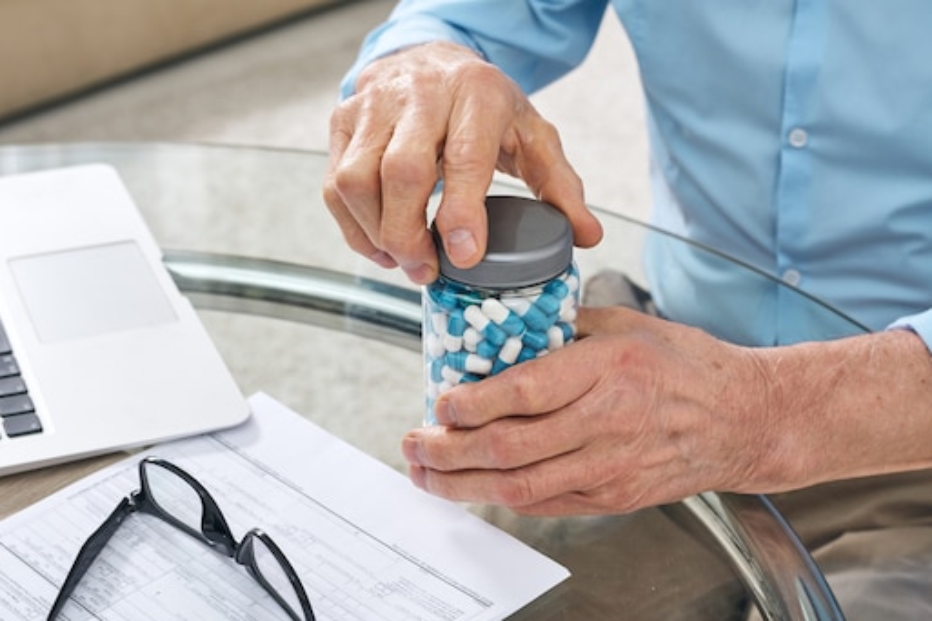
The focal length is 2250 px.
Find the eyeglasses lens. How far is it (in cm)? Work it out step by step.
Position in the image: (175, 496)
Endpoints: (148, 467), (200, 531)
Size in the image = √((200 − 148)² + (531 − 467)²) = 82 px
Actual size ≈ 4.0 cm
Depth = focal length × actual size / size in the image = 2250 × 4.0 / 82 = 109.8 cm
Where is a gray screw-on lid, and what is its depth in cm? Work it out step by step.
Position in the image: (516, 246)
Endpoints: (440, 273), (569, 226)
Size in the image = √((569 − 440)² + (273 − 226)²) = 137 px
Actual size ≈ 6.1 cm
Depth = focal length × actual size / size in the image = 2250 × 6.1 / 137 = 100.2 cm
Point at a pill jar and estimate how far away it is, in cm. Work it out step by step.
Position in the image: (500, 298)
Endpoints: (426, 420), (560, 213)
Size in the image = √((560 − 426)² + (420 − 213)²) = 247 px
Actual size ≈ 11.2 cm
Depth = focal length × actual size / size in the image = 2250 × 11.2 / 247 = 102.0 cm
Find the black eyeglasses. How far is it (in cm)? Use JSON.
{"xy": [209, 531], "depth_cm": 106.2}
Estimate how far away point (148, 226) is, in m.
1.317
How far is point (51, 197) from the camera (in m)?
1.328
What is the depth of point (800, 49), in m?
1.284
